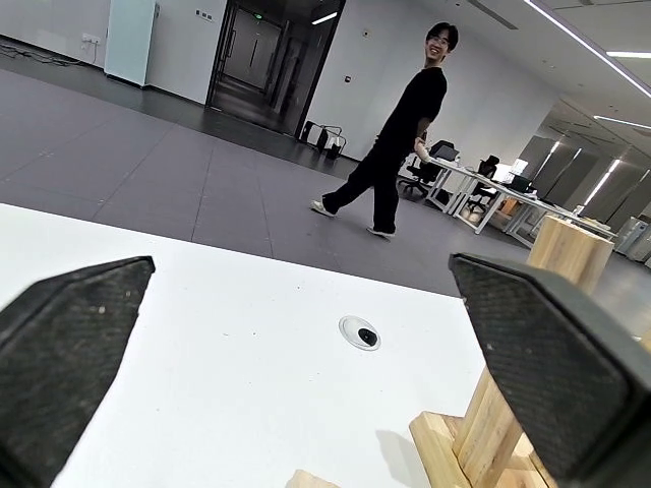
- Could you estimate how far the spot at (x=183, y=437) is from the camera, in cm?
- 23 cm.
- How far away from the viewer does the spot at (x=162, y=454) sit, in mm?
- 214 mm.
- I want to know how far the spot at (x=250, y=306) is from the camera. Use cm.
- 38 cm.
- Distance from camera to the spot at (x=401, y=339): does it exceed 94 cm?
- No.
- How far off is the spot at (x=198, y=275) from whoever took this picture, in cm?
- 40 cm.
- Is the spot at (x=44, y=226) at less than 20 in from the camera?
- Yes.
